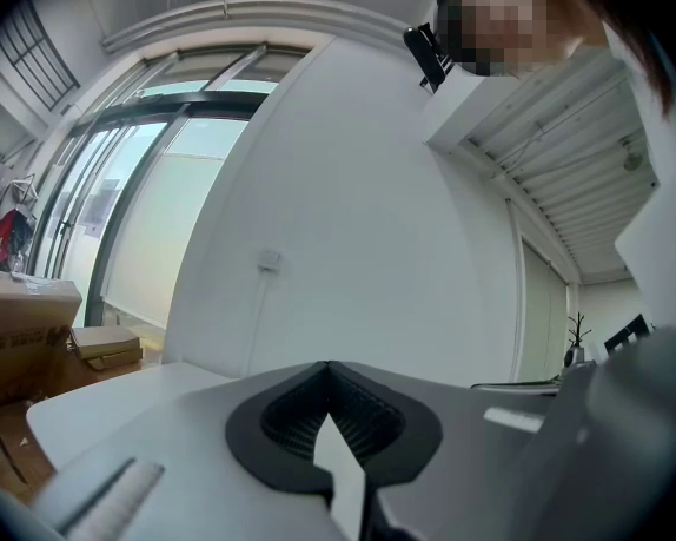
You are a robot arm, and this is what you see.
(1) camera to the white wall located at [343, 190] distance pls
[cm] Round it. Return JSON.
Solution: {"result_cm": 86}
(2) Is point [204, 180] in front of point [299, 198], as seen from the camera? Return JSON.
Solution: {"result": false}
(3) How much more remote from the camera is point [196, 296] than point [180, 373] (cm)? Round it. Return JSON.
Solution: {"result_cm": 15}
